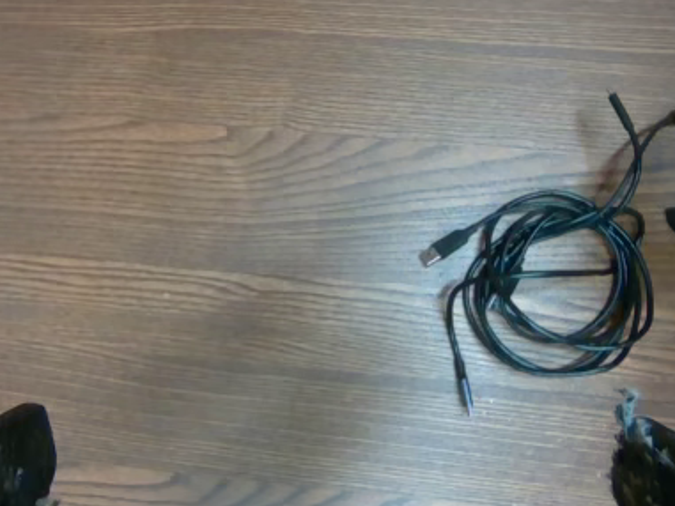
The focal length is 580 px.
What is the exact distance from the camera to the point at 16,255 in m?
0.48

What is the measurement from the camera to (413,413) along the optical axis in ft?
1.50

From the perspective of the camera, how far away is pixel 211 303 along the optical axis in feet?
1.55

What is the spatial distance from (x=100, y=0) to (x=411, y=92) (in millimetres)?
289

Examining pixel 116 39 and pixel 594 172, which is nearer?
pixel 594 172

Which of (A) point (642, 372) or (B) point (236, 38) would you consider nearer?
(A) point (642, 372)

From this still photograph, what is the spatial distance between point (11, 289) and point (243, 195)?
0.685 feet

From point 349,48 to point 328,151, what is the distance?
0.305 feet

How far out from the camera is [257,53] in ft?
1.62

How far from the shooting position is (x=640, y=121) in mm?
474

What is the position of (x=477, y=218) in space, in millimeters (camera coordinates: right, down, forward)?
(115, -28, 471)

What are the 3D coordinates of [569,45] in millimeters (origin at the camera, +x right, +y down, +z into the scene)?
(198, -178, 483)

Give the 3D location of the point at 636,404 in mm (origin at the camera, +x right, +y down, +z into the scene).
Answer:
(235, 119, 450)

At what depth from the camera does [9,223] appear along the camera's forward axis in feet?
1.60

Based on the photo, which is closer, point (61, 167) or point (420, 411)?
point (420, 411)

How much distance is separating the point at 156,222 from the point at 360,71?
21.4 cm

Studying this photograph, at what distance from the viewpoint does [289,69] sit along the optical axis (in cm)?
49.1

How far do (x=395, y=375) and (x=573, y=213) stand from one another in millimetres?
195

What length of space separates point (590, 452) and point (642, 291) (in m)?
0.13

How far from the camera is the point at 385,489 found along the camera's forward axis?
0.45 m

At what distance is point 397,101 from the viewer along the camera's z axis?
484 mm
